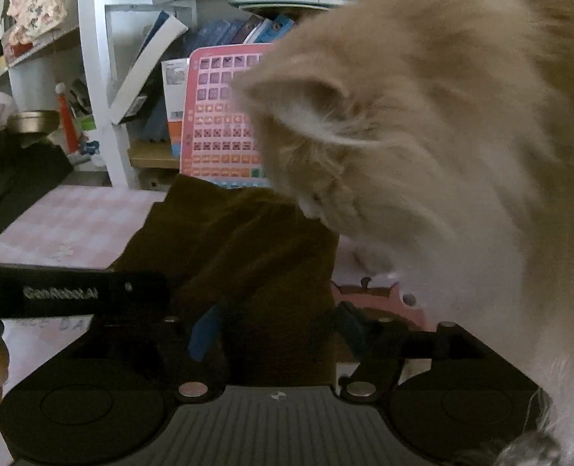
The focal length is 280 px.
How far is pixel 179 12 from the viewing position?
44.9cm

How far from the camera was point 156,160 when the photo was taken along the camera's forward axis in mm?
398

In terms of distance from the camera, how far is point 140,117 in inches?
14.99

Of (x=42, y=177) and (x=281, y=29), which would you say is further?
(x=42, y=177)

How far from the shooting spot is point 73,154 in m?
0.478

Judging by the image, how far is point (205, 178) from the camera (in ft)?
1.097

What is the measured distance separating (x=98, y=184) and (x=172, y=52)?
0.890 feet

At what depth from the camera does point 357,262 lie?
10.99 inches

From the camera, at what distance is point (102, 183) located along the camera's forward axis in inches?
16.96

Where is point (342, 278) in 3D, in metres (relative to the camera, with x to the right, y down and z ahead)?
(0.052, 0.043, 0.264)

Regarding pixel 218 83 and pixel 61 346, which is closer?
pixel 61 346

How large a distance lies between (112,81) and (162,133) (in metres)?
0.138

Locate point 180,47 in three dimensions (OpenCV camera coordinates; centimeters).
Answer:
(-14.5, -26.1, 31.7)

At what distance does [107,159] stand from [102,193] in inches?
2.24

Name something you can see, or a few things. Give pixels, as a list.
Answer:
- fluffy tan cat [439,156]

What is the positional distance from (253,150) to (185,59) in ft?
0.519

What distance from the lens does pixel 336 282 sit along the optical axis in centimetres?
26.1
